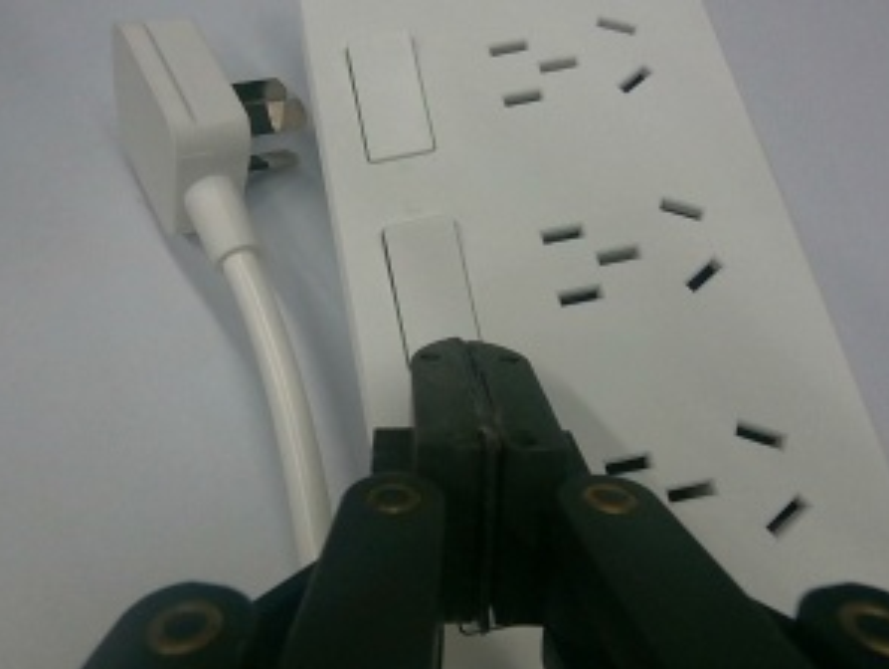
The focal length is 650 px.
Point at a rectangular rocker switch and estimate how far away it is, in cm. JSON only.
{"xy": [428, 282], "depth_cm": 11.9}
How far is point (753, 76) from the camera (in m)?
0.155
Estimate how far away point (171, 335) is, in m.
0.146
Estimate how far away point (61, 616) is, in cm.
13.1
